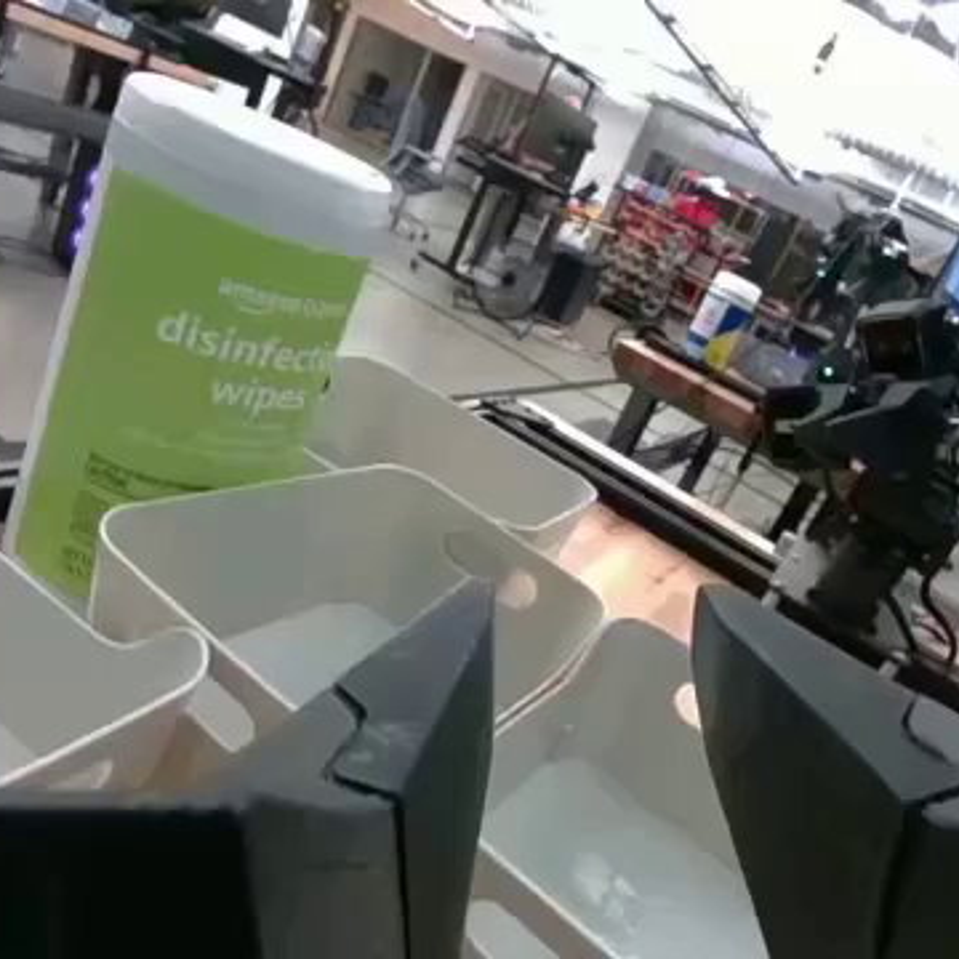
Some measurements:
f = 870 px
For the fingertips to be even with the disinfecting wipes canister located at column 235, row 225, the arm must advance 21.4 centimetres.
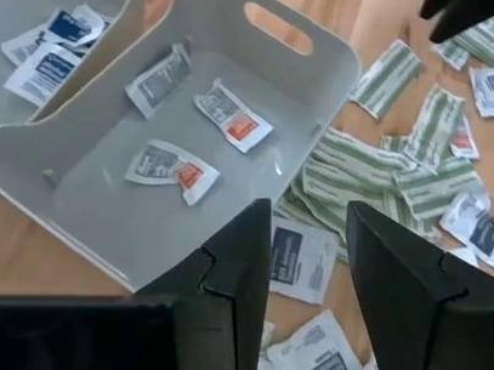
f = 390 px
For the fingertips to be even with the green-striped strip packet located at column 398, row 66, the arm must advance 27.5 centimetres.
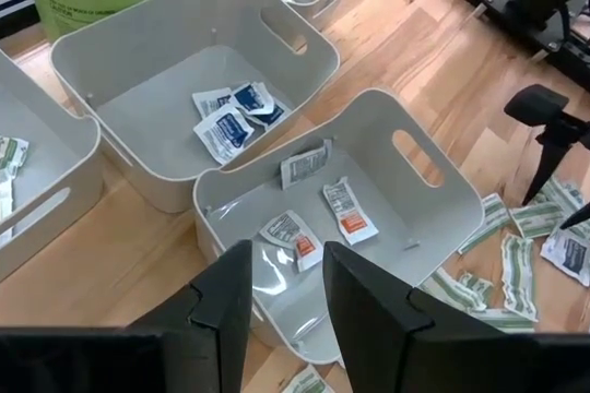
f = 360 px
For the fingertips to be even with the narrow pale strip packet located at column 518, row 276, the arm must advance 20.2 centimetres.
